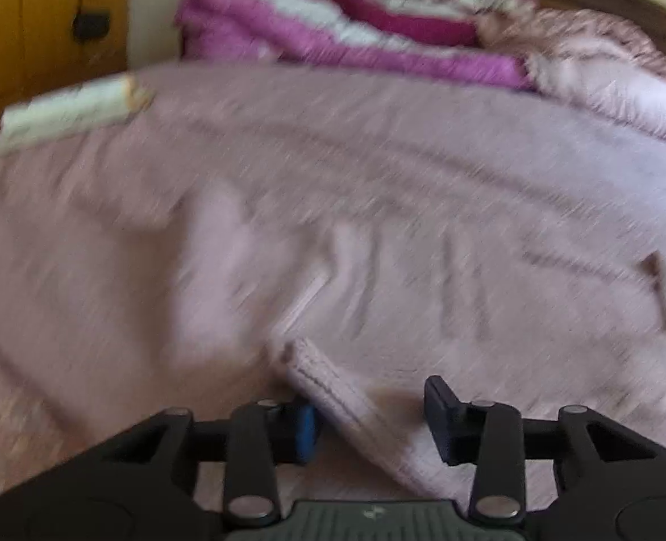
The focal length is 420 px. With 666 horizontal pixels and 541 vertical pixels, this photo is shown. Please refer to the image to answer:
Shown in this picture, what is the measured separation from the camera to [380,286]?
0.244m

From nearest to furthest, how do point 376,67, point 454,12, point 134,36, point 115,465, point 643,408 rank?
point 115,465 → point 643,408 → point 376,67 → point 454,12 → point 134,36

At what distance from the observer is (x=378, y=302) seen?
9.13 inches

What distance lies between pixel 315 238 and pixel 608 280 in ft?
0.705

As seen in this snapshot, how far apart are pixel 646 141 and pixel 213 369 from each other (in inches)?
41.76

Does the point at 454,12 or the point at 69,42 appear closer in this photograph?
the point at 454,12

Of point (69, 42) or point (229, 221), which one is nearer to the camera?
point (229, 221)

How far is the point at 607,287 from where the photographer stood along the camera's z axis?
25.5 cm

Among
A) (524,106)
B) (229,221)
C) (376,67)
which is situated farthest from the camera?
(376,67)

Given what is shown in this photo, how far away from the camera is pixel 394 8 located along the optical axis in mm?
1254

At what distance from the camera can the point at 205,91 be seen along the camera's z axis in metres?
0.696

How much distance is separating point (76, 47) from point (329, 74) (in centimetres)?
176.9

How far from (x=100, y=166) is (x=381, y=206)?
300 millimetres

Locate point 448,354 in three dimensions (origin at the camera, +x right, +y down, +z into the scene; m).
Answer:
(0.057, 0.042, 0.202)

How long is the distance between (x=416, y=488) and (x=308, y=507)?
92 mm

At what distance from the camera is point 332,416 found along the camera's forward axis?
0.147 m

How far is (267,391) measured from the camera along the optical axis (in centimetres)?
17.3

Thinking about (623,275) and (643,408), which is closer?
(643,408)

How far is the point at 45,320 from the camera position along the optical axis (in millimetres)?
204

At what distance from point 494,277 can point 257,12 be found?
1.055 m

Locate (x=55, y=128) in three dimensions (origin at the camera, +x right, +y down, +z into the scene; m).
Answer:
(-0.430, -0.217, 0.520)

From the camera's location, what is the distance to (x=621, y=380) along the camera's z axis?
170 mm

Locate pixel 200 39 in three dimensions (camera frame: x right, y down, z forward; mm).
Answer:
(-373, -623, 985)
